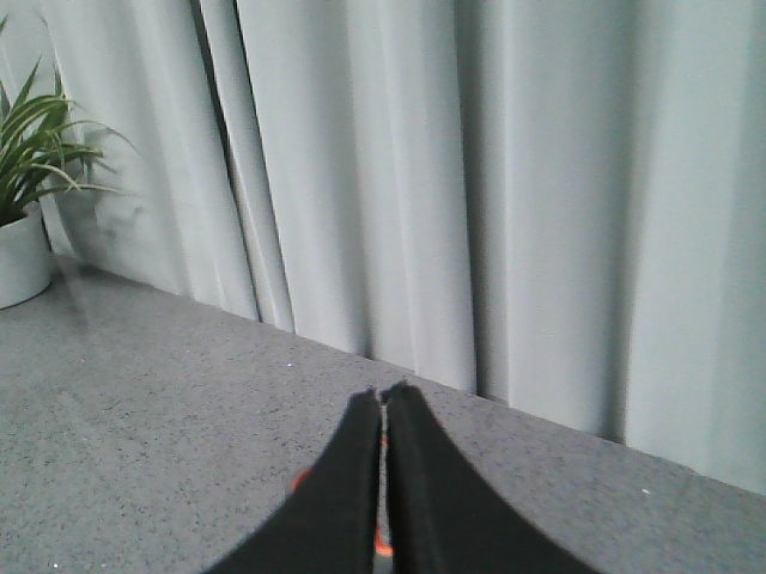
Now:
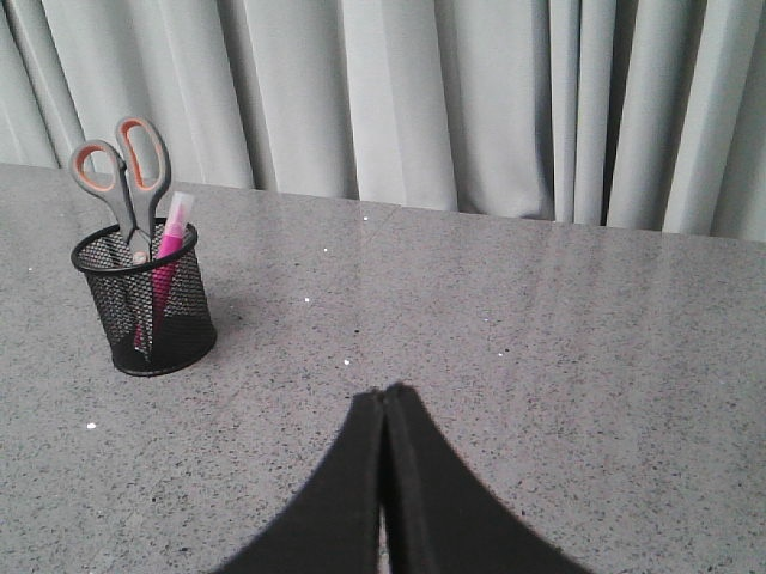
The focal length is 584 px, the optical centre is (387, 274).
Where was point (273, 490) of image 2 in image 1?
out of view
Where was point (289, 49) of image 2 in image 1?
[556, 252]
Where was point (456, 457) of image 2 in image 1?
on the gripper
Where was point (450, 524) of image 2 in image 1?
on the gripper
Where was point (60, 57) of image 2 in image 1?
[275, 219]
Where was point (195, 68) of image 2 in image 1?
[427, 256]
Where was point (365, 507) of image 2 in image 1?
on the gripper
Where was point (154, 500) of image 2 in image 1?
out of view
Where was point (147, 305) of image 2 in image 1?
out of view
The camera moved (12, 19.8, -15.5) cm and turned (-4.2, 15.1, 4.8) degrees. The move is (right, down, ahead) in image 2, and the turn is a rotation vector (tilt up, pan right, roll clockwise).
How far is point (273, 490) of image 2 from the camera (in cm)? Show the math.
In image 1: out of view, so can't triangulate
Estimated depth ~ 35.3 cm
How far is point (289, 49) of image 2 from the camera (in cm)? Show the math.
In image 1: (556, 252)
Lens distortion: small
Without the rotation = (556, 252) rotated by (4.2, -15.1, -4.8) degrees = (394, 203)
Parallax in y = 203 - 49 = 154 px
Pixels from centre = 203 - 274 = -71 px
Depth = (focal length * move down - pixels from centre * move ahead) / parallax = (584 * 19.8 - (-71) * (-15.5)) / 154 = (11563.2 - 1100.5) / 154 = 10462.7 / 154 = 67.9 cm
